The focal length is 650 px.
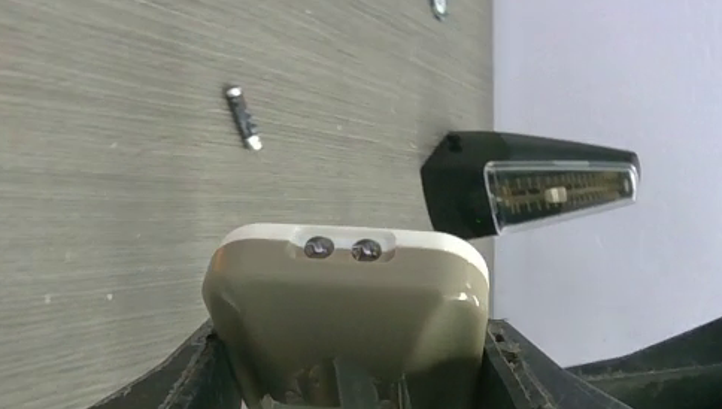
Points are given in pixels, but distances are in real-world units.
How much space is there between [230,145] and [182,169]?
0.045m

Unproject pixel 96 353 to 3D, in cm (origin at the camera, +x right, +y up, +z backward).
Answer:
(-13.4, -7.5, -32.4)

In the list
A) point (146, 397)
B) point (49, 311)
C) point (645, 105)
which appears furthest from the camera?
point (645, 105)

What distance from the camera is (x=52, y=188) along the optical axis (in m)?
0.309

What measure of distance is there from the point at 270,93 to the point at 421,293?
14.52 inches

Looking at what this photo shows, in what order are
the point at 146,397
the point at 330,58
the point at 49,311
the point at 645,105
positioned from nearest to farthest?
the point at 146,397
the point at 49,311
the point at 330,58
the point at 645,105

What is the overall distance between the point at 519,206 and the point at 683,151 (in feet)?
0.865

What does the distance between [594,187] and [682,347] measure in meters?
0.417

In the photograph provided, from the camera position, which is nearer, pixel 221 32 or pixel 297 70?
pixel 221 32

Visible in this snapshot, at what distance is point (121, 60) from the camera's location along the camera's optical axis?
347 mm

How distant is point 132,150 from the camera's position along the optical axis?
350mm

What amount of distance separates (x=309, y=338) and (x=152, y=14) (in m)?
0.304

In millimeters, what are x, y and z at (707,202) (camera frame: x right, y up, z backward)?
(407, 2, -742)

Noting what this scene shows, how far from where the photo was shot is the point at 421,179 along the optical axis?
65.8 cm

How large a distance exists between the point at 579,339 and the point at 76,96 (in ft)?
2.222

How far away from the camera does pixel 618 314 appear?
0.784 m

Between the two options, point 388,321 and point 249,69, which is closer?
point 388,321

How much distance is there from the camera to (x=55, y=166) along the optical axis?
0.311 m

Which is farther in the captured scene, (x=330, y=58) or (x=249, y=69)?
(x=330, y=58)

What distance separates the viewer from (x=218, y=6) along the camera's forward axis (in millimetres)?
412

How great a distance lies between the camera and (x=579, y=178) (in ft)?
1.995

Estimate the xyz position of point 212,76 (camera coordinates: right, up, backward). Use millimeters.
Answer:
(-91, 78, -404)

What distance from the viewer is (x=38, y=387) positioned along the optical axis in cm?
29.6
